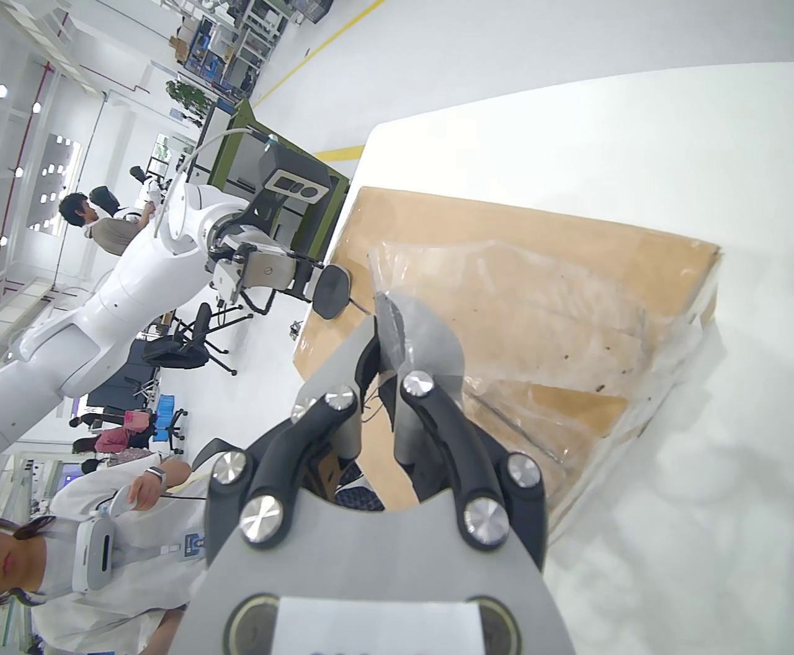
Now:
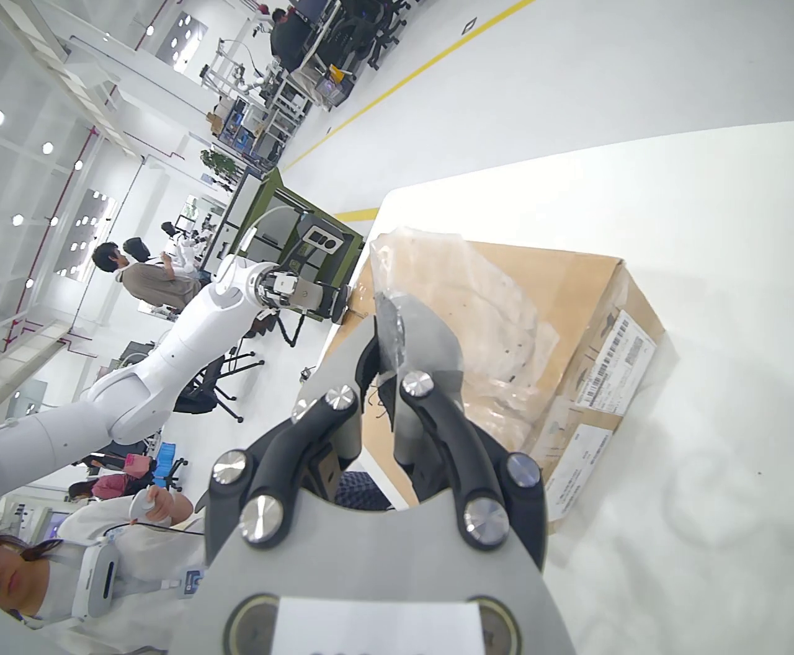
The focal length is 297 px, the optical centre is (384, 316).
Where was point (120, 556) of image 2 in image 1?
[116, 528]
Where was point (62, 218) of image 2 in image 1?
[27, 168]
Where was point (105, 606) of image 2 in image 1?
[106, 578]
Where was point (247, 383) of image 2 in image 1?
[238, 337]
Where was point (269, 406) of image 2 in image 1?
[262, 359]
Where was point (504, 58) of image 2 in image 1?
out of view
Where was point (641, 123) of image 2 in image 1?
[667, 50]
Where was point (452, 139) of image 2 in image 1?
[449, 62]
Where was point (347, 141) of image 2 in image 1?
[328, 66]
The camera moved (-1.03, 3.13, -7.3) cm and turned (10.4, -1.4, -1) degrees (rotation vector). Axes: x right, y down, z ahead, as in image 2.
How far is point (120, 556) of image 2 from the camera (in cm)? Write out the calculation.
In image 1: (116, 528)
Lens distortion: too large to triangulate
Depth: about 64.9 cm
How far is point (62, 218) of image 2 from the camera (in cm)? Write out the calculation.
In image 1: (27, 168)
Lens distortion: too large to triangulate
Depth: about 496.7 cm
